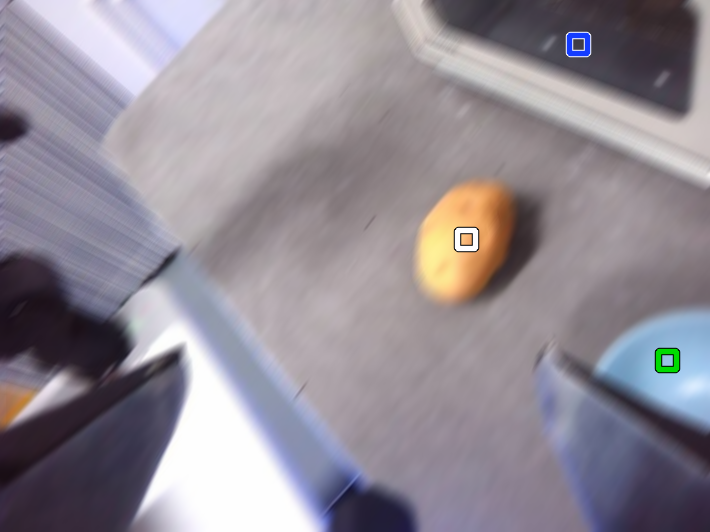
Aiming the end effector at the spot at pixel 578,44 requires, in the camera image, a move up.
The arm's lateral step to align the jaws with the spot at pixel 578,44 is 13.7 centimeters right.
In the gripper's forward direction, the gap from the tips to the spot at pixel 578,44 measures 23.4 centimeters.
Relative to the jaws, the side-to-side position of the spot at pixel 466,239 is 7.3 centimeters right.
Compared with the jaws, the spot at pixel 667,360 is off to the right.
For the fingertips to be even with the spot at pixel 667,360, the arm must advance 13.6 centimeters.
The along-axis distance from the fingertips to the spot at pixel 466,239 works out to 21.8 centimeters.
